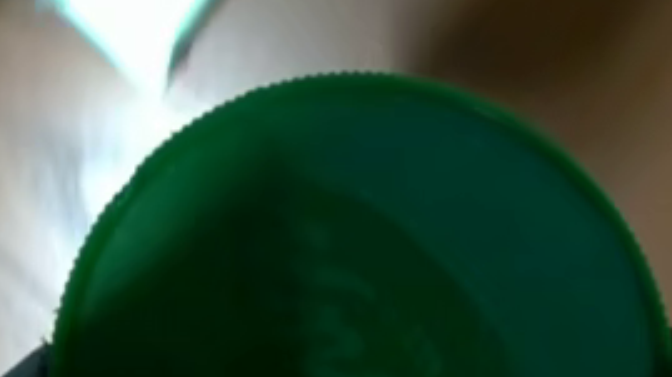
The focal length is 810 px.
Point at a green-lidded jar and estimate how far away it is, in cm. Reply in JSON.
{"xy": [363, 363], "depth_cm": 8.1}
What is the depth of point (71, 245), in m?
0.26
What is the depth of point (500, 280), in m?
0.08
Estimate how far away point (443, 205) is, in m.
0.08
